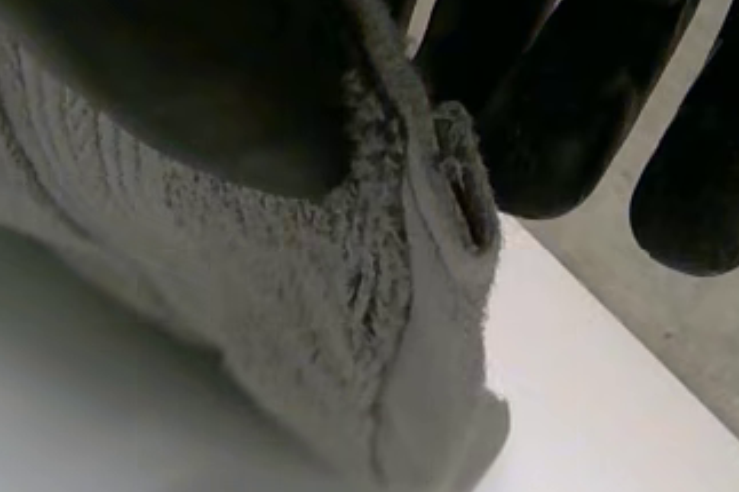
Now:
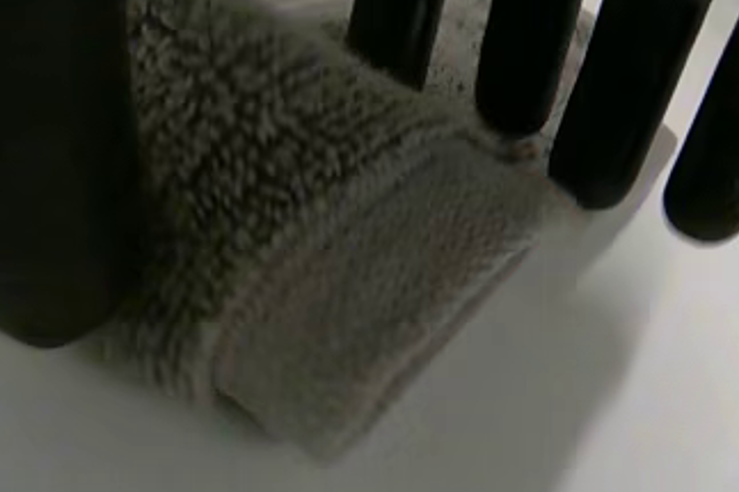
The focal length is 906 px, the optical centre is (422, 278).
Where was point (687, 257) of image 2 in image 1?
out of view
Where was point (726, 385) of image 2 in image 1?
out of view
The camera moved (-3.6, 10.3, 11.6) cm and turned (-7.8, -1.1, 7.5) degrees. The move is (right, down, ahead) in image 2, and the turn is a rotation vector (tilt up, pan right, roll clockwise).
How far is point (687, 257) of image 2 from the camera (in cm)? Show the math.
In image 1: out of view, so can't triangulate
Depth by eye ≈ 22.1 cm
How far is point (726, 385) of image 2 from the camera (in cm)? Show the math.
In image 1: out of view, so can't triangulate
Depth by eye ≈ 18.8 cm
